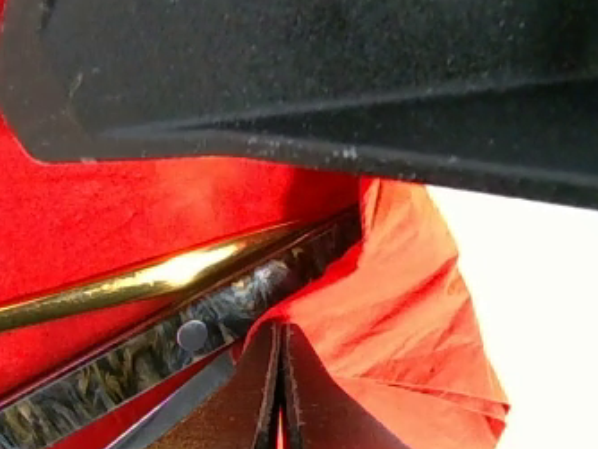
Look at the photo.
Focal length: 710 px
<question>Give me the range from the camera to the spot at <412, 290>. A rough figure will do. Reply in plain English.</question>
<answer>The camera is 165 millimetres from the spot at <412, 290>.</answer>
<question>How far off is the spot at <550, 258> from whoever took this picture? A rough figure will do. Reply in plain English.</question>
<answer>I'd say 201 millimetres.</answer>
<question>What's the distance from my viewpoint to the spot at <230, 355>? A rough figure will do. Reply in plain English.</question>
<answer>Its depth is about 146 millimetres.</answer>
<question>Can you tell how far the spot at <369, 294> is from the camera? A rough figure will do. Reply in plain English.</question>
<answer>Approximately 159 millimetres.</answer>
<question>The spot at <326, 43> and the spot at <77, 364>: which one is nearer to the camera? Reply in plain English.</question>
<answer>That would be the spot at <326, 43>.</answer>
<question>What's the distance to the spot at <351, 185> from the camera position? A rough figure will do. Reply in plain English.</question>
<answer>It's roughly 163 millimetres from the lens.</answer>
